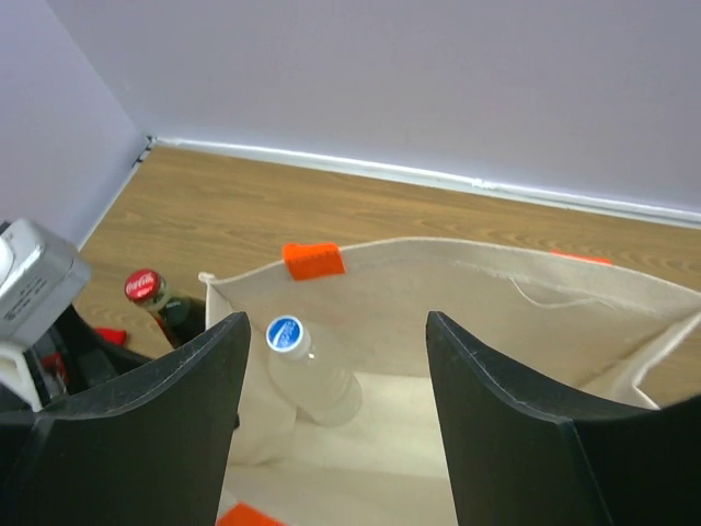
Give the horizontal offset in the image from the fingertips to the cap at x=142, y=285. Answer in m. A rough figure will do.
left: 0.15
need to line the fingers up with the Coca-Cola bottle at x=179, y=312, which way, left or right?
left
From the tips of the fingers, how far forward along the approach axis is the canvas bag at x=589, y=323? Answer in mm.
77
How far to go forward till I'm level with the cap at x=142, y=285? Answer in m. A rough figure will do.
0.12
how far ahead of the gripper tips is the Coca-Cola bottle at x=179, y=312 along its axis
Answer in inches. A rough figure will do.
5
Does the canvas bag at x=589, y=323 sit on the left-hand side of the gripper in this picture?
No.
